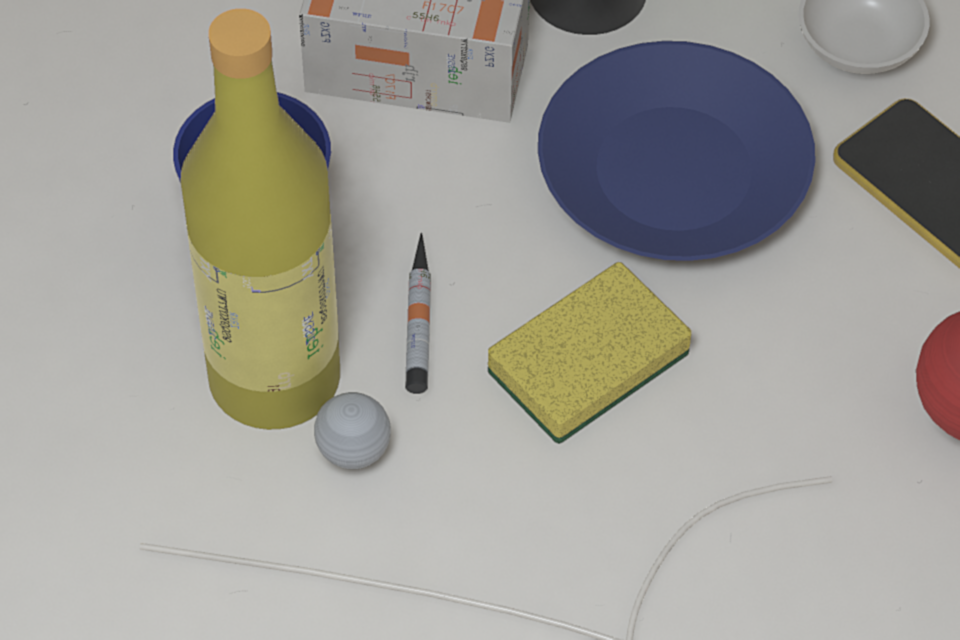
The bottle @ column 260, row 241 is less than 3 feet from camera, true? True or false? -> False.
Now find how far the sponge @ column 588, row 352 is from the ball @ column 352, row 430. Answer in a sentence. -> The distance of the ball @ column 352, row 430 from the sponge @ column 588, row 352 is about 0.5 feet.
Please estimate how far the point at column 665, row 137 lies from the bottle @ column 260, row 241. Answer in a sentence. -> Measured in 3D, the distance from the point at column 665, row 137 to the bottle @ column 260, row 241 is 1.2 feet.
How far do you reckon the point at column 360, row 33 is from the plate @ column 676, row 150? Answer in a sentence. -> The distance of the point at column 360, row 33 from the plate @ column 676, row 150 is about 0.7 feet.
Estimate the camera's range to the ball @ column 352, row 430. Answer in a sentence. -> The ball @ column 352, row 430 lies at roughly 4.9 feet from the camera.
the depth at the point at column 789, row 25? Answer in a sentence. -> The point at column 789, row 25 lies at roughly 5.6 feet from the camera.
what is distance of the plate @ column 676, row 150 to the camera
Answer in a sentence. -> The photo places the plate @ column 676, row 150 at a depth of 5.4 feet.
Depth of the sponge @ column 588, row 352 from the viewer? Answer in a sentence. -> The scene depth at the sponge @ column 588, row 352 is 5.0 feet.
